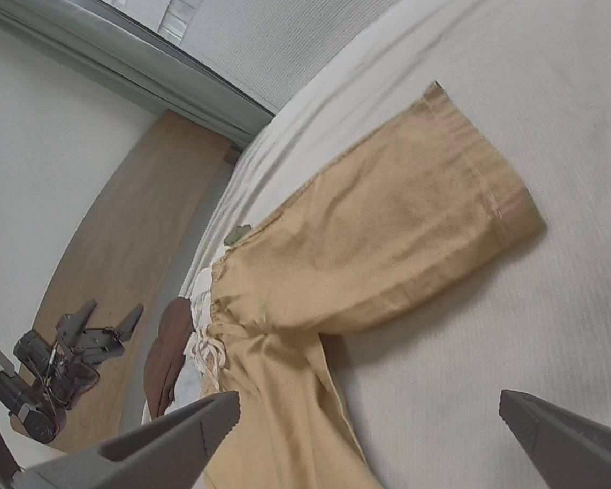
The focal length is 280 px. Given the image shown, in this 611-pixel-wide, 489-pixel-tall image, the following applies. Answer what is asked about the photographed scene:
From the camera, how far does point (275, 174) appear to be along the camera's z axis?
65.3 centimetres

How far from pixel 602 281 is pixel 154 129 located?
5.171 ft

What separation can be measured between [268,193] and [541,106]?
21.28 inches

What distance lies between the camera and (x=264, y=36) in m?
1.06

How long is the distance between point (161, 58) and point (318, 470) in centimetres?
150.5

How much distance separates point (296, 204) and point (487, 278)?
0.32 meters

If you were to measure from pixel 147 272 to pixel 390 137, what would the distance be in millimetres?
1053

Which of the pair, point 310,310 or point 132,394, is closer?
point 310,310

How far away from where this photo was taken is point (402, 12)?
56.7 centimetres

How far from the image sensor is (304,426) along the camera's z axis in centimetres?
20.3

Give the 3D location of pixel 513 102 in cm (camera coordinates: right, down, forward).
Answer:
(15.4, -11.4, 16.1)

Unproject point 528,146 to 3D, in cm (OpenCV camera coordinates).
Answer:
(14.1, -6.7, 13.7)

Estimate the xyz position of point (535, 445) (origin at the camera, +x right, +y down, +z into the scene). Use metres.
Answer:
(0.064, 0.060, 0.051)

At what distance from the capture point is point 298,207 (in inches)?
15.84

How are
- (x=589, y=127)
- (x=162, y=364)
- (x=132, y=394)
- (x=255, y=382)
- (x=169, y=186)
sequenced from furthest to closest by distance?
(x=169, y=186)
(x=132, y=394)
(x=162, y=364)
(x=255, y=382)
(x=589, y=127)

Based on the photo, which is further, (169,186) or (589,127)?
(169,186)

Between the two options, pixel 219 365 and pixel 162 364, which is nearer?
pixel 219 365

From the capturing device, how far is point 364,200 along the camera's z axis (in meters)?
0.26

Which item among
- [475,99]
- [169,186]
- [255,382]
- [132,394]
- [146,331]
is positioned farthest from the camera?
[169,186]

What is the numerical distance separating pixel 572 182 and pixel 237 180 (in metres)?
1.15

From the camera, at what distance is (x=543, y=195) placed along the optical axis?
11.7 centimetres

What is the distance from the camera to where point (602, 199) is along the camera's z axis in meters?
0.09

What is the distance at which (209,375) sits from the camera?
385 millimetres
